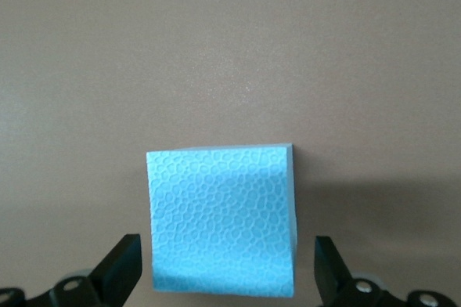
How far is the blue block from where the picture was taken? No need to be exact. About 122 millimetres
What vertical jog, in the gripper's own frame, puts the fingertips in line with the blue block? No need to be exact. 22 millimetres up
